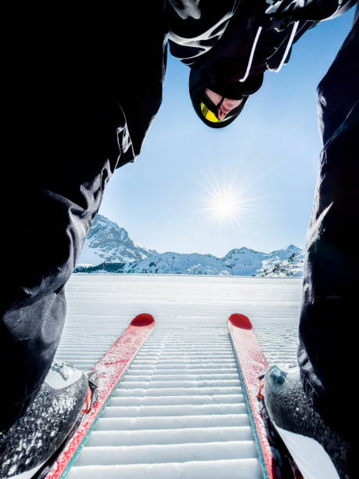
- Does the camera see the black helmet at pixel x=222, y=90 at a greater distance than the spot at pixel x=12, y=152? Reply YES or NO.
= YES
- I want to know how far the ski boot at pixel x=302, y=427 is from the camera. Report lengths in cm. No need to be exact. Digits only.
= 37
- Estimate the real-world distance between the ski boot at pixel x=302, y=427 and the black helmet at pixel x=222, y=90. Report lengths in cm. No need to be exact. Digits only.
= 82
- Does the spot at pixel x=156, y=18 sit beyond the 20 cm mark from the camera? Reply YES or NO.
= YES
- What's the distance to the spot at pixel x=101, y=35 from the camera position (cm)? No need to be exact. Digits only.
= 33
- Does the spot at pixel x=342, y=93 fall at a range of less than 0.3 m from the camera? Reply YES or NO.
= NO
